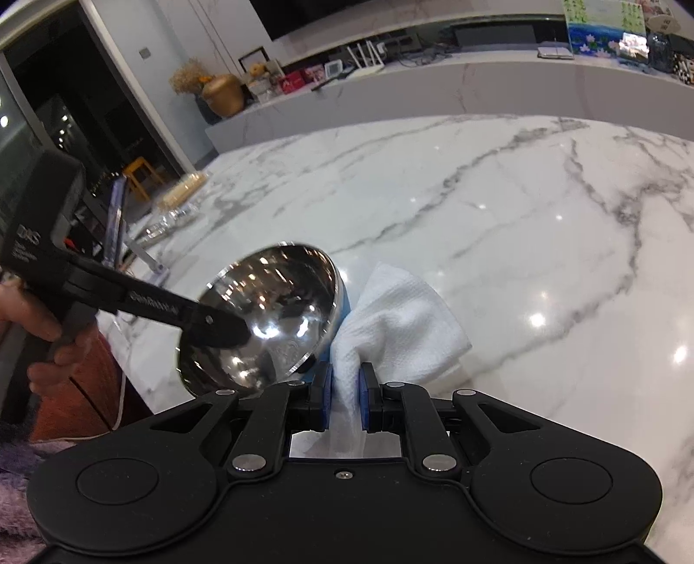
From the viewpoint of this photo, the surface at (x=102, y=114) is 2040 millimeters away.
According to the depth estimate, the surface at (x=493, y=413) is 78 millimeters from the camera.
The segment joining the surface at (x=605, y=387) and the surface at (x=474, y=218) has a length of 199 millimeters.
